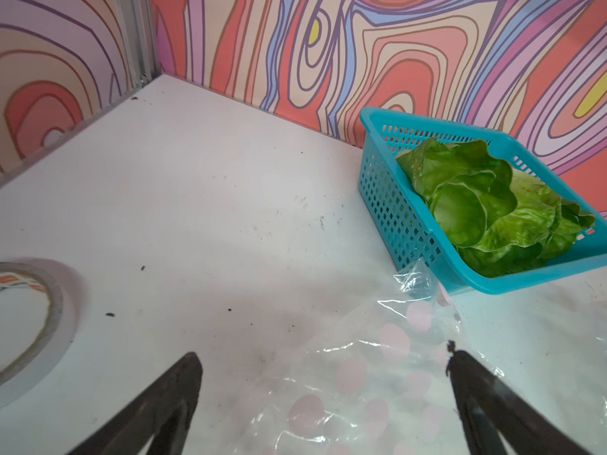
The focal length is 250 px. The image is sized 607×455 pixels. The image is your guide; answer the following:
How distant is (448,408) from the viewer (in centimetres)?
23.6

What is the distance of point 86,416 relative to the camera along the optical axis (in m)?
0.18

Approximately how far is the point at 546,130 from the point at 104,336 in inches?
27.33

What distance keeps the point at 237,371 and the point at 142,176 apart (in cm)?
23.2

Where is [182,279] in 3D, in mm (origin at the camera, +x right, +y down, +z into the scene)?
(-112, 45, 250)

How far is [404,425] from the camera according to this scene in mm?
219

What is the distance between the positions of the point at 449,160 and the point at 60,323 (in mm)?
339

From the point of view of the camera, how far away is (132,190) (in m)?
0.29

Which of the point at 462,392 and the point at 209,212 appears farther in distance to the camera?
the point at 209,212

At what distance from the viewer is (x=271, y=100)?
1.591 ft

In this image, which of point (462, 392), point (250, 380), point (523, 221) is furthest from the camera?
point (523, 221)

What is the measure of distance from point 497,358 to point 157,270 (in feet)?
1.24

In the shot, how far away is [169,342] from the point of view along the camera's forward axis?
0.22 m

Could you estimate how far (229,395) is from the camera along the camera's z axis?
20.5 cm

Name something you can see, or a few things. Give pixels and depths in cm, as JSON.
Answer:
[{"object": "tape roll", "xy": [57, 307], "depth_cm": 19.4}]

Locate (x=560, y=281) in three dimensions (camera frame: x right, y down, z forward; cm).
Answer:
(43.9, 8.6, 39.9)

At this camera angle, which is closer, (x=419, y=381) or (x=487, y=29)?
(x=419, y=381)

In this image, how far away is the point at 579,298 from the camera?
15.18 inches
